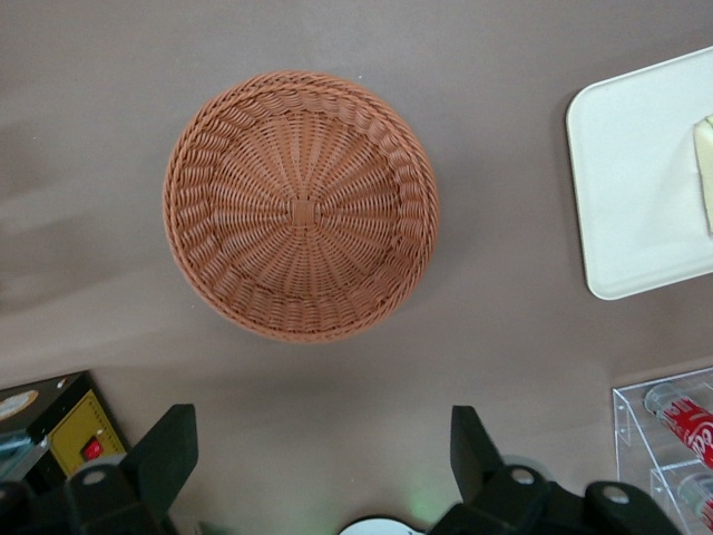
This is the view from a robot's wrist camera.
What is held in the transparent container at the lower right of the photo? Bottles with red labels are in the transparent container.
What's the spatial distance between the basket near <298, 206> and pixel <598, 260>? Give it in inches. ~15.0 inches.
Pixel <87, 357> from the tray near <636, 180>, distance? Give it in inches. ~28.7 inches.
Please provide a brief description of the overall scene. The photo shows a grey surface viewed from above, with an empty round woven basket near the centre and a rectangular tray at the right edge. A clear container with bottles is at the lower right, and a black and yellow object is at the lower left. Black gripper fingers are visible along the bottom edge.
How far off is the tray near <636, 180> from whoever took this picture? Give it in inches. ~20.0 inches.
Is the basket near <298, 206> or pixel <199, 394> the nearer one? The basket near <298, 206>.
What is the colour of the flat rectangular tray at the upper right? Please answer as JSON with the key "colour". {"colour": "white"}
